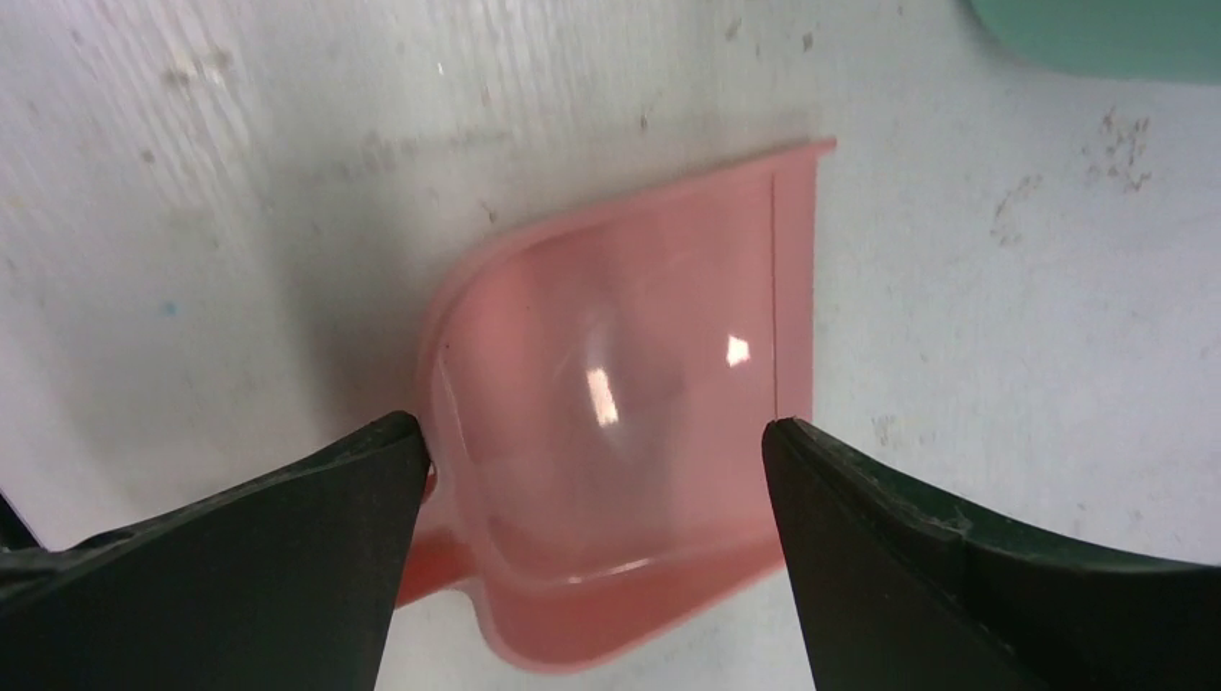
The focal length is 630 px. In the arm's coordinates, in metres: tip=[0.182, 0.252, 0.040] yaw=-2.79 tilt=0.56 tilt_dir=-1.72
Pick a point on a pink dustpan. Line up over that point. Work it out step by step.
Pink dustpan: at (616, 353)
Going straight down, the gripper lands at: (562, 367)
Gap right in the picture ~ 0.016 m
Gap up in the picture ~ 0.001 m
Picture right, in the arm's axes = (cos(yaw), sin(yaw)) = (cos(-2.79), sin(-2.79)) = (-0.939, -0.344)
Picture up, in the arm's axes = (-sin(yaw), cos(yaw)) = (0.344, -0.939)
Move = gap right * picture right + gap up * picture up = 0.016 * (-0.939, -0.344) + 0.001 * (0.344, -0.939) = (-0.015, -0.006) m
Goal = tip + move = (0.182, 0.252) + (-0.015, -0.006) = (0.167, 0.246) m
Distance to move = sqrt((-0.015)**2 + (-0.006)**2) = 0.016 m
Lined up already (within 0.02 m)? 0.016 < 0.02, so yes
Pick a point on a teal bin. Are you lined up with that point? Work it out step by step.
Teal bin: at (1129, 39)
Going straight down, the gripper lands at: (562, 367)
Gap right in the picture ~ 0.127 m
Gap up in the picture ~ 0.085 m
Picture right, in the arm's axes = (cos(yaw), sin(yaw)) = (cos(-2.79), sin(-2.79)) = (-0.939, -0.344)
Picture up, in the arm's axes = (-sin(yaw), cos(yaw)) = (0.344, -0.939)
Move = gap right * picture right + gap up * picture up = 0.127 * (-0.939, -0.344) + 0.085 * (0.344, -0.939) = (-0.090, -0.124) m
Goal = tip + move = (0.182, 0.252) + (-0.090, -0.124) = (0.092, 0.128) m
Distance to move = sqrt((-0.090)**2 + (-0.124)**2) = 0.153 m
Lined up (within 0.02 m)? 0.153 >= 0.02, so no
